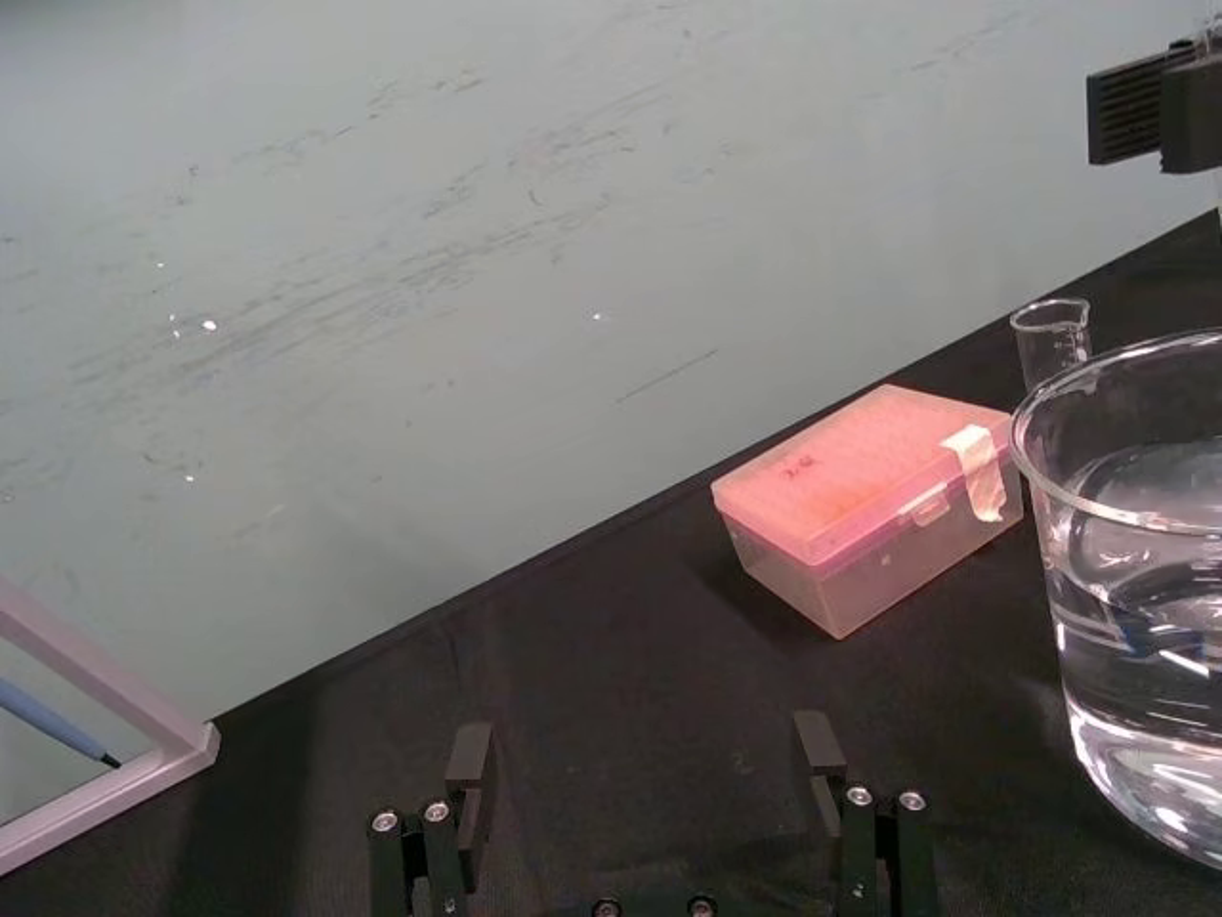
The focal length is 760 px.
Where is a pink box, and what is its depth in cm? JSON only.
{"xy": [871, 503], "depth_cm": 28.6}
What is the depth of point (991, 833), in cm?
21.8
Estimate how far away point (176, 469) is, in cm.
60.7
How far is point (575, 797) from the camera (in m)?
0.285
